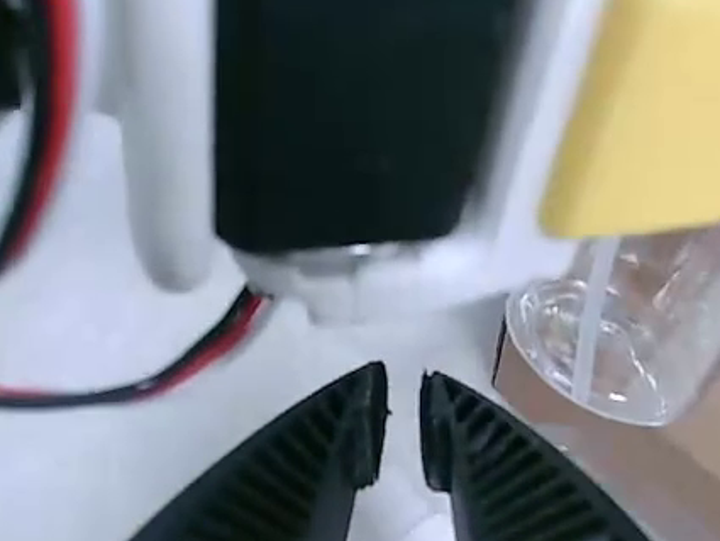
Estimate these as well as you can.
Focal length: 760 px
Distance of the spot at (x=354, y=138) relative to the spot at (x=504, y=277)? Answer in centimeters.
approx. 2.2 centimeters
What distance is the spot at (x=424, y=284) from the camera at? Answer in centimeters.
approx. 7.3 centimeters
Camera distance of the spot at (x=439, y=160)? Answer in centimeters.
approx. 6.8 centimeters
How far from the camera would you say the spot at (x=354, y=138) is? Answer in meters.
approx. 0.065 meters
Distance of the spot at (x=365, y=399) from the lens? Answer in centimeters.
approx. 12.6 centimeters
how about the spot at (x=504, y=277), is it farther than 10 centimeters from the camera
no
